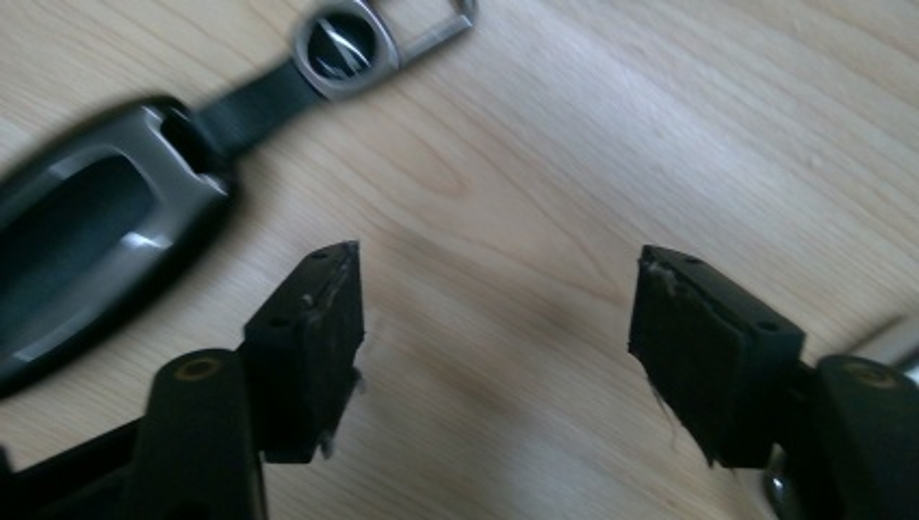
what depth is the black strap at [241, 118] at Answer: about 10.5 cm
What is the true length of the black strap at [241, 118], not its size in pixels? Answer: about 2.6 cm
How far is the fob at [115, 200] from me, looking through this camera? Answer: about 10.3 cm
